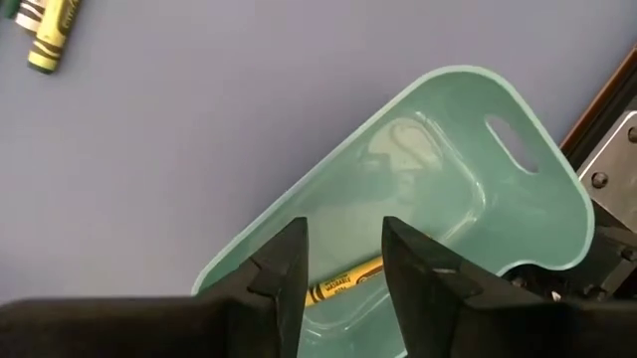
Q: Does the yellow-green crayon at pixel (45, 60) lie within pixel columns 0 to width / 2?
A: yes
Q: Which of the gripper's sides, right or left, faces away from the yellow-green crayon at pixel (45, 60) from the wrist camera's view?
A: right
